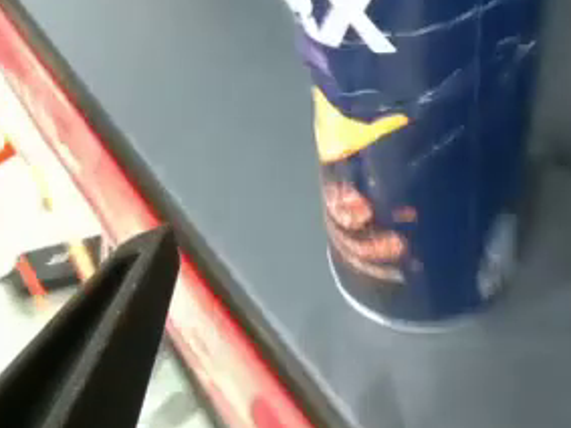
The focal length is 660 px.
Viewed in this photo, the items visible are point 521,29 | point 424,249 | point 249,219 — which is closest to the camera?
point 521,29

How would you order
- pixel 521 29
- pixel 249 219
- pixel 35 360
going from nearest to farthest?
pixel 35 360 < pixel 521 29 < pixel 249 219

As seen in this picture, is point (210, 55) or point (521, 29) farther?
point (210, 55)

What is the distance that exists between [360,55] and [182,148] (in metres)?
0.161

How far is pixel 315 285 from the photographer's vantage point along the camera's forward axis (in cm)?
23.7

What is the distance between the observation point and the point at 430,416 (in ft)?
0.651

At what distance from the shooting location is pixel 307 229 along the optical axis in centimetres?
25.3

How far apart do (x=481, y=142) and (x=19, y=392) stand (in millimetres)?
115

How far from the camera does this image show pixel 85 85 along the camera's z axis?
333 mm

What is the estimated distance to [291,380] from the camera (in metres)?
0.217

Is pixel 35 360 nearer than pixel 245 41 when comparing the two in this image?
Yes

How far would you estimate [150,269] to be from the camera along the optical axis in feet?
0.364

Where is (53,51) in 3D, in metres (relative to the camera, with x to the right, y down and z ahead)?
(-0.111, -0.078, 0.355)

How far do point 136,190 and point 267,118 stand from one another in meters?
0.062

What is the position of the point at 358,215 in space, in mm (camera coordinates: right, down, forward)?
(21, 0, 187)

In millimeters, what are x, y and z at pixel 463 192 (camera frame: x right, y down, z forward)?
(47, -6, 171)

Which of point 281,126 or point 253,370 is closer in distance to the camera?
point 253,370

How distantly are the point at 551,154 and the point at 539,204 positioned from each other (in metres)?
0.026

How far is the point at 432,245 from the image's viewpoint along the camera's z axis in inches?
7.33

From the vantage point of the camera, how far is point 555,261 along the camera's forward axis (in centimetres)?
22.4

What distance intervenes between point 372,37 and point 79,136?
0.702ft

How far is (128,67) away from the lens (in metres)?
0.335

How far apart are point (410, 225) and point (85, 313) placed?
0.103 metres
